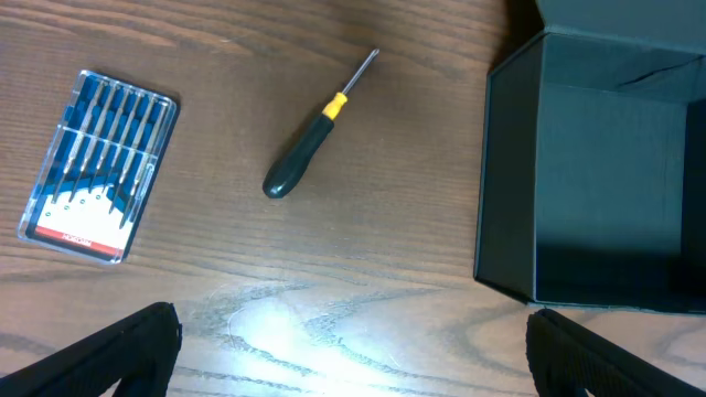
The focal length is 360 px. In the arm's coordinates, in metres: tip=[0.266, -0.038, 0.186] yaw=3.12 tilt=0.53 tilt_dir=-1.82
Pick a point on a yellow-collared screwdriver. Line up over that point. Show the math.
Yellow-collared screwdriver: pixel (288, 169)
Going straight down, the gripper lands at: (321, 255)
Offset right in the image ≈ -0.026 m
Offset up in the image ≈ 0.067 m
Image right, in the arm's axes = (cos(yaw), sin(yaw)) = (cos(3.12), sin(3.12)) = (-1.000, 0.022)
Image up, in the arm's axes = (-sin(yaw), cos(yaw)) = (-0.022, -1.000)
Move = offset right × image right + offset up × image up = -0.026 × (-1.000, 0.022) + 0.067 × (-0.022, -1.000) = (0.025, -0.068) m
New position = tip + move = (0.266, -0.038) + (0.025, -0.068) = (0.291, -0.106) m
Distance to move = √(0.025² + (-0.068)²) = 0.072 m
Lined up to begin with (within 0.02 m)? 0.072 ≥ 0.02, so no
